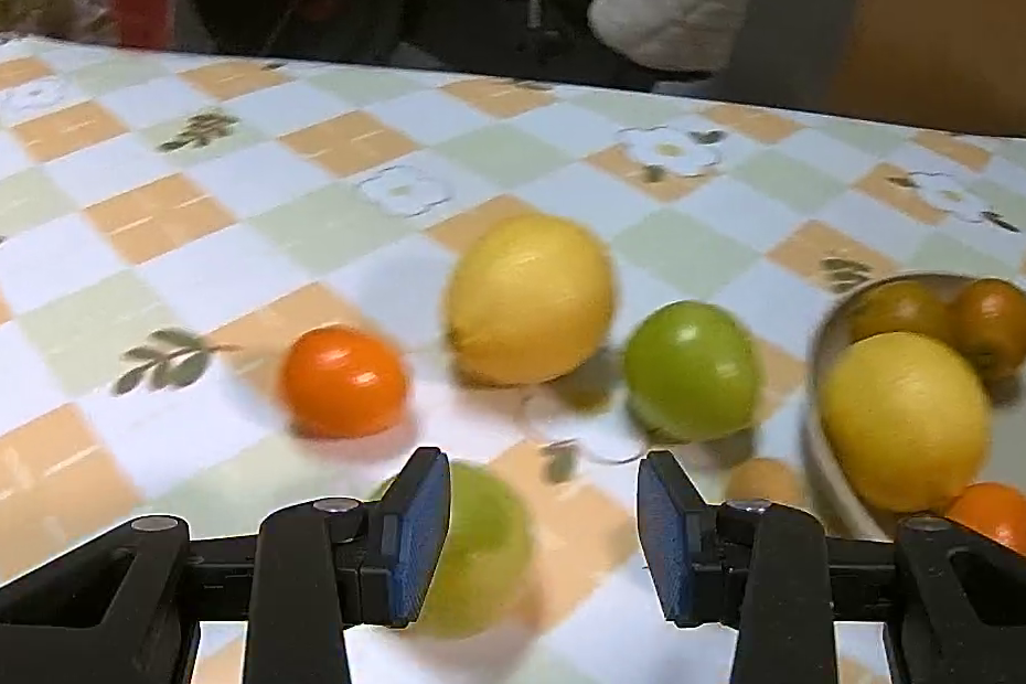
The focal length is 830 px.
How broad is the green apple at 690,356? approximately 1.7 inches
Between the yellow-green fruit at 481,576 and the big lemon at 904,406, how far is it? approximately 5.4 inches
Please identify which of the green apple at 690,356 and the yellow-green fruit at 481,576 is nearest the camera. the yellow-green fruit
